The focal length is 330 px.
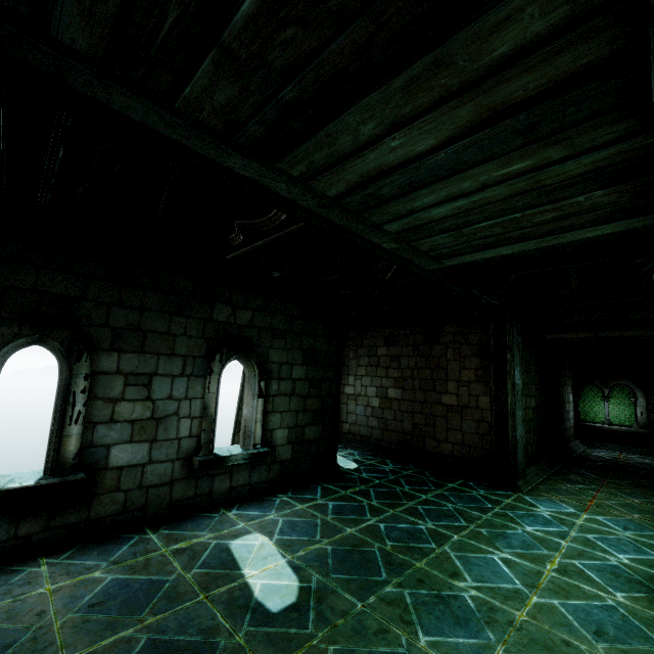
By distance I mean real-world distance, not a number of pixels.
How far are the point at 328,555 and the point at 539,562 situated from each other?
3.04 m

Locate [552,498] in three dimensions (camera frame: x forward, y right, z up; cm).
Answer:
(743, 512, -389)

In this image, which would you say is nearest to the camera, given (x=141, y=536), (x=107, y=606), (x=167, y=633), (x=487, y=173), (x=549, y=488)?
(x=487, y=173)

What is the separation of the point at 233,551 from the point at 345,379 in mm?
8282

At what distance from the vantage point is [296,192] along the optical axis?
11.6 feet

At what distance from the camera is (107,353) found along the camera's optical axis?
5047 millimetres

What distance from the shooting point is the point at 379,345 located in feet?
38.2

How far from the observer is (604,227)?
377 cm

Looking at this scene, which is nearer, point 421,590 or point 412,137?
point 412,137

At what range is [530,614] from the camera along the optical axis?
364cm

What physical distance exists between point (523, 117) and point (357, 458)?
9589 millimetres

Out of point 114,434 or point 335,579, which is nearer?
point 335,579

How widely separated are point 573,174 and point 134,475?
22.3ft

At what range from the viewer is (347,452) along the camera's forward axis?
35.6ft

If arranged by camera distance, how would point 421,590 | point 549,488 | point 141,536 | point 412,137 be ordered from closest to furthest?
point 412,137 < point 421,590 < point 141,536 < point 549,488

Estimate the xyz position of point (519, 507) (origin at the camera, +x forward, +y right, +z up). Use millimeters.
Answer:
(6777, 3992, -3738)

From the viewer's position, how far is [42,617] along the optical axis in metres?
3.25

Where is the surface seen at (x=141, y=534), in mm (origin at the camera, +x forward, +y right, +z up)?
(4918, -2789, -3128)

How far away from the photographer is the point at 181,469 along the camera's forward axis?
5.70 metres

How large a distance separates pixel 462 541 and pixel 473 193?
520 centimetres

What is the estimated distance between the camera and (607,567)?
15.3 ft

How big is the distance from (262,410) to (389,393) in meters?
5.45

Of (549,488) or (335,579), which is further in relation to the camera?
(549,488)
